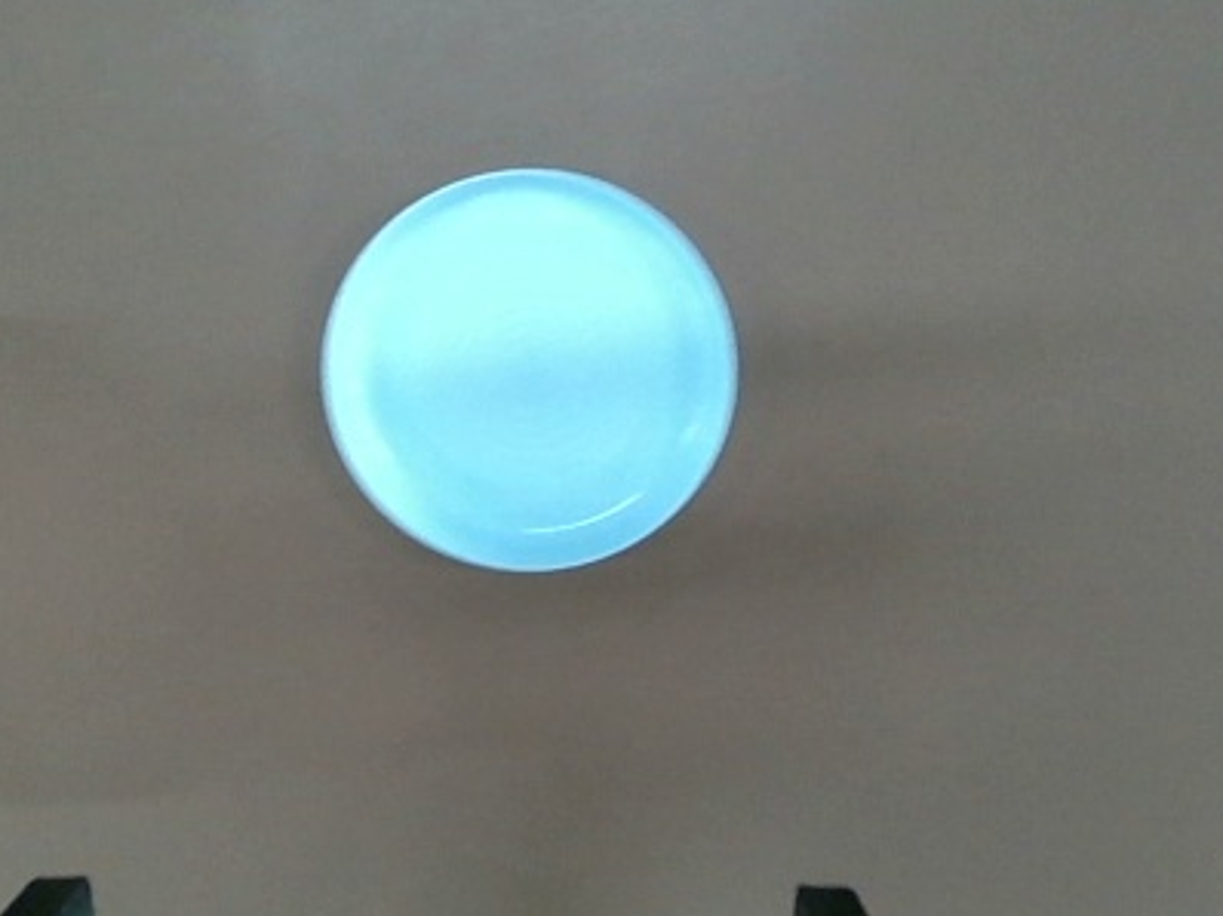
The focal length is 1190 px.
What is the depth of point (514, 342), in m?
0.55
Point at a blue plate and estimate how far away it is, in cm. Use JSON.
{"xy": [530, 367], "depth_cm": 54.9}
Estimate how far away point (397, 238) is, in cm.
53.0
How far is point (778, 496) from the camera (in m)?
0.57
